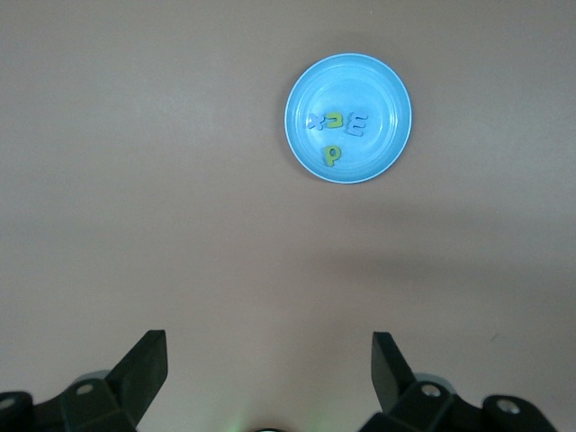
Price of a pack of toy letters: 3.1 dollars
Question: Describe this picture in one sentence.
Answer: A blue plate holding a few blue and green letters sits on a plain, light greyish surface, with black gripper parts at the bottom edge.

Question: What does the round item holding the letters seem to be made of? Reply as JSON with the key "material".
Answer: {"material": "plastic"}

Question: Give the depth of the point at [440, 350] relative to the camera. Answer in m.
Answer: 0.639 m

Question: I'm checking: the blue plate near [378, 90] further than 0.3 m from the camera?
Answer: yes

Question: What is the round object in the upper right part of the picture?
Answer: A blue plate

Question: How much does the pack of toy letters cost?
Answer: The pack of toy letters costs 3.1 dollars.

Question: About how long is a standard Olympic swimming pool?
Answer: A standard Olympic swimming pool is 50 metres long.

